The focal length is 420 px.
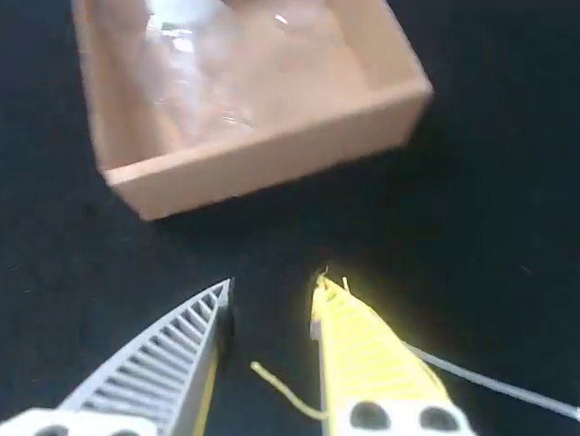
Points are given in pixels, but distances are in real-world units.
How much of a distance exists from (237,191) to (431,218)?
0.353 ft

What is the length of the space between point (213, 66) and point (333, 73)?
7.7cm

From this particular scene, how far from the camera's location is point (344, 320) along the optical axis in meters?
0.110

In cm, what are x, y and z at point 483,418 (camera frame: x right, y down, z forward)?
(9.0, 9.3, 19.9)

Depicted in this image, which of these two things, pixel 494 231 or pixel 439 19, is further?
pixel 439 19

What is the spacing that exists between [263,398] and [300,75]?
189 millimetres

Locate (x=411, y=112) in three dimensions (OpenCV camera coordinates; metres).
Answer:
(0.063, -0.055, 0.221)

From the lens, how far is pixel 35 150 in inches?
10.04

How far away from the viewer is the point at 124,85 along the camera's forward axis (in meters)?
0.258

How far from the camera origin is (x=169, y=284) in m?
0.224

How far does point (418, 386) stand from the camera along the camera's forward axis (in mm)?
85

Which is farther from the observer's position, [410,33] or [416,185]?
[410,33]

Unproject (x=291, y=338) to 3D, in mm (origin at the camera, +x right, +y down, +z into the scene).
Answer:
(1, 61, 213)

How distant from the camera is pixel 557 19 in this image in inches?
10.96

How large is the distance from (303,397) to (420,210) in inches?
4.53

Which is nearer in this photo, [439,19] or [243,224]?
[243,224]

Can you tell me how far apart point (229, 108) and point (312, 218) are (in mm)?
88

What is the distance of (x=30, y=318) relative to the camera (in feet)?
0.720

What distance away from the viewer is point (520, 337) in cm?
21.1

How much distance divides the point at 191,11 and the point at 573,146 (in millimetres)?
249

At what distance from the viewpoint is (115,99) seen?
0.773 ft
